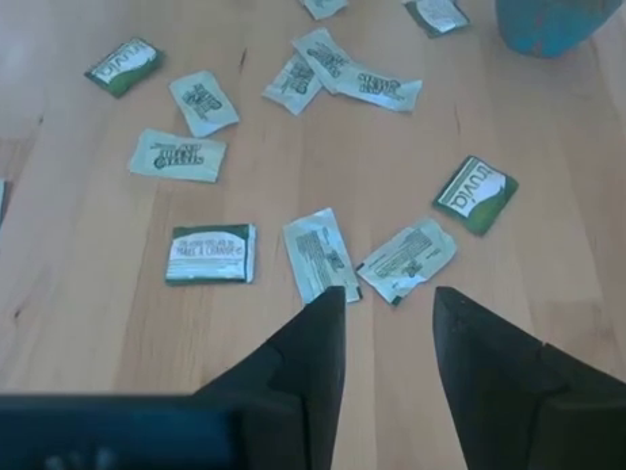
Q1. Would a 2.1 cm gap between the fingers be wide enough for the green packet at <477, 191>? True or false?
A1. false

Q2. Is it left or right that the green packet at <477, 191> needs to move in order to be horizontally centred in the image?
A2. left

